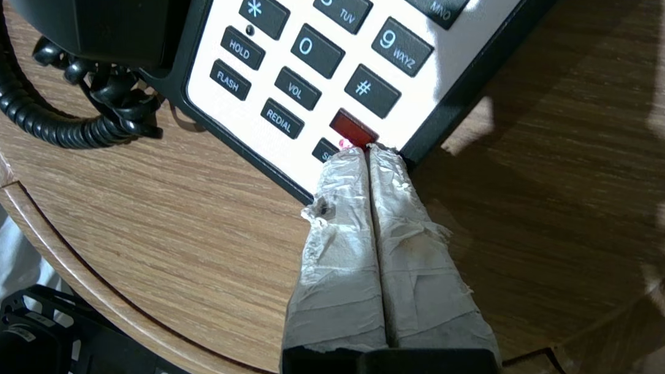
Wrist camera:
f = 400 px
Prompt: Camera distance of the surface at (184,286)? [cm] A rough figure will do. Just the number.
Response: 22

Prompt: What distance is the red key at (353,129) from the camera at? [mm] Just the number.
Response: 118

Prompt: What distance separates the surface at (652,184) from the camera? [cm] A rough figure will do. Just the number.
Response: 12

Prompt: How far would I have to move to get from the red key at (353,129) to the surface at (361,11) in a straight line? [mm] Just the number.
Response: 32

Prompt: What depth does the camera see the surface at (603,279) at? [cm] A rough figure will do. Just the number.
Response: 14

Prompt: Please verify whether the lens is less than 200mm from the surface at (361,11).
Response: Yes

